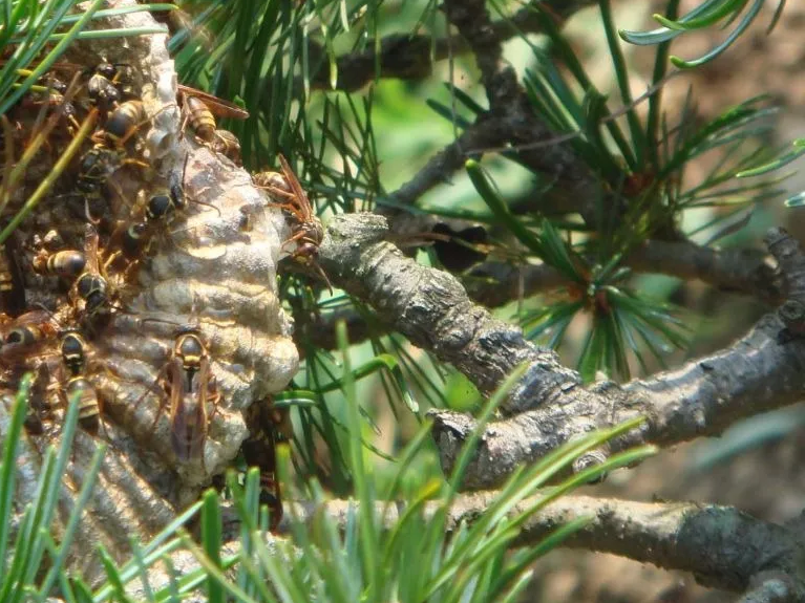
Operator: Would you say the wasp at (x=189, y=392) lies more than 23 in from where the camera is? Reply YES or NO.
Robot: NO.
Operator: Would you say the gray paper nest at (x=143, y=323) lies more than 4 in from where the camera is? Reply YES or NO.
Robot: YES.
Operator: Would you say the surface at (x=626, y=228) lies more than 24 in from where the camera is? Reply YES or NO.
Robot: NO.
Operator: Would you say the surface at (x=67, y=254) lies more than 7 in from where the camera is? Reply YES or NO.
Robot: YES.
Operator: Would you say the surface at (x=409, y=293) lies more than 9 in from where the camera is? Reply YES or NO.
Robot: YES.
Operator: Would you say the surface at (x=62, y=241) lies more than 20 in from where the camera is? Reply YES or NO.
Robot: NO.
